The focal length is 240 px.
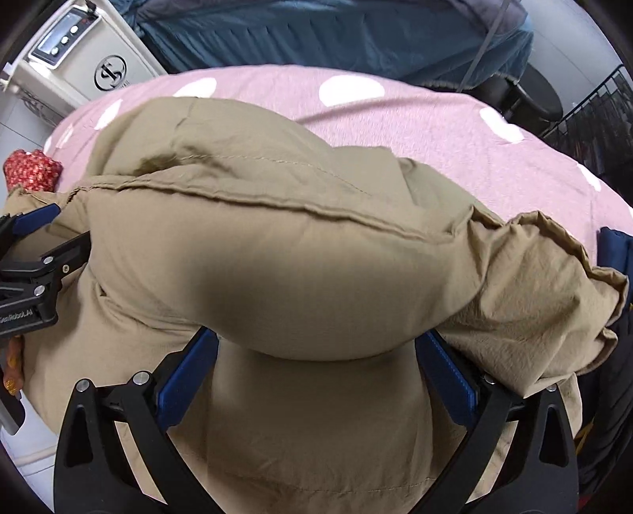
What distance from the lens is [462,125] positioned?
0.197m

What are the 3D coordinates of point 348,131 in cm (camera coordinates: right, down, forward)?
(2.8, -11.9, 19.9)

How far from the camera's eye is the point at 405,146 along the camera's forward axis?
0.197 meters

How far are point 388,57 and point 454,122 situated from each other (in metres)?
0.544

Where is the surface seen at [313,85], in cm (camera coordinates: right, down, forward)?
(-0.5, -19.0, 21.3)

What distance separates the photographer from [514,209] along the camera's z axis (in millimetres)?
187

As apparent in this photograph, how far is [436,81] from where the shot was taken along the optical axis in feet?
1.658

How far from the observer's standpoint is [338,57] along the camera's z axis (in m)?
0.577

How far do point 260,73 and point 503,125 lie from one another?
1.005 feet

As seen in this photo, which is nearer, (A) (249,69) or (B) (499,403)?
(B) (499,403)

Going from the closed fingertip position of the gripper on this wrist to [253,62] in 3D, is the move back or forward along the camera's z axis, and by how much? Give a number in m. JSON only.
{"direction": "forward", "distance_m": 0.608}

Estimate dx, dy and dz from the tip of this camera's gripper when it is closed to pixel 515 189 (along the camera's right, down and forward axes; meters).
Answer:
(0.213, -0.114, 0.061)

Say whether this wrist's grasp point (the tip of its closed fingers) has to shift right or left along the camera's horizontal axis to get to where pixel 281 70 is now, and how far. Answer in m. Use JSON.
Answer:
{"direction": "left", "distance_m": 0.045}

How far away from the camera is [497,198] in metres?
0.187

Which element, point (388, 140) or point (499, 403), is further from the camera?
point (388, 140)

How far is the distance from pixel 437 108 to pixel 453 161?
67mm

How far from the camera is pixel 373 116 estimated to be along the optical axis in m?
0.201

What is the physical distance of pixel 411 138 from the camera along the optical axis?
0.197 m

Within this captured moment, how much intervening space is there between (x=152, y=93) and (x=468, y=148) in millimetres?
429

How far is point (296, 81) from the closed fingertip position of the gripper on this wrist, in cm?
25.4

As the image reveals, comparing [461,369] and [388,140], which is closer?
[461,369]

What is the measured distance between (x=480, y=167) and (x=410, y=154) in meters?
0.081

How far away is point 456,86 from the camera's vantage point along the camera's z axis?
488 millimetres

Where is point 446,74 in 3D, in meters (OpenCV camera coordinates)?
(0.362, -0.525, 0.456)

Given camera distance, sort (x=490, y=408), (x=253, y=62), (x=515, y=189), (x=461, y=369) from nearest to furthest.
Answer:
(x=490, y=408) → (x=461, y=369) → (x=515, y=189) → (x=253, y=62)

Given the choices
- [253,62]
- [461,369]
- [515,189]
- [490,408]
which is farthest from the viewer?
[253,62]

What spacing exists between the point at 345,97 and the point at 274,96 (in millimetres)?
77
